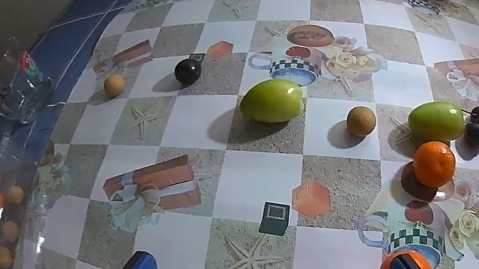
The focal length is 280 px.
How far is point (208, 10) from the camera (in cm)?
32.8
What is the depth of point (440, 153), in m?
0.185
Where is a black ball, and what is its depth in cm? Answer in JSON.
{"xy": [188, 69], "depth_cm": 26.0}
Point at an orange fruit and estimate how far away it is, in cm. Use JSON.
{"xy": [435, 162], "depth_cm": 18.5}
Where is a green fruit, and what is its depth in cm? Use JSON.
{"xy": [274, 99], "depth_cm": 21.5}
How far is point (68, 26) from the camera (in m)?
0.397
